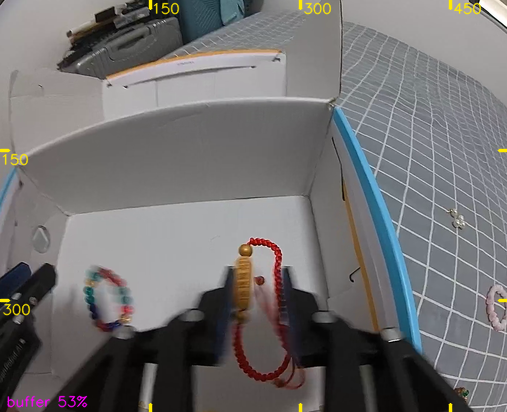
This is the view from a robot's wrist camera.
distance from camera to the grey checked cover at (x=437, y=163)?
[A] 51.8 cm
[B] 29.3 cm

B

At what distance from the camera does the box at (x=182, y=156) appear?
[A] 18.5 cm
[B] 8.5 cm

A

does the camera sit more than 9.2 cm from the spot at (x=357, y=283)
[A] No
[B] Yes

B

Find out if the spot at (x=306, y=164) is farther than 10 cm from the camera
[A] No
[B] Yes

B

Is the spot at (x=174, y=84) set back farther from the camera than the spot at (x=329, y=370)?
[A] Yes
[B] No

A

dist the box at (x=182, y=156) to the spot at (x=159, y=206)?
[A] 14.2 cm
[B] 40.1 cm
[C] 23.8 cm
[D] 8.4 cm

D

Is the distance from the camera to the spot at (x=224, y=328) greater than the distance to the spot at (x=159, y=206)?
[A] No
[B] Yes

A

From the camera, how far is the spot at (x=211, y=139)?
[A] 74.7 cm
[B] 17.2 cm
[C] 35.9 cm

B

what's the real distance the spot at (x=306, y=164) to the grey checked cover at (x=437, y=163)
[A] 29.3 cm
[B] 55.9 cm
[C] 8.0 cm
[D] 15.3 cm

A

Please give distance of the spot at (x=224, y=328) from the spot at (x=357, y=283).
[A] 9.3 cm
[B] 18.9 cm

A

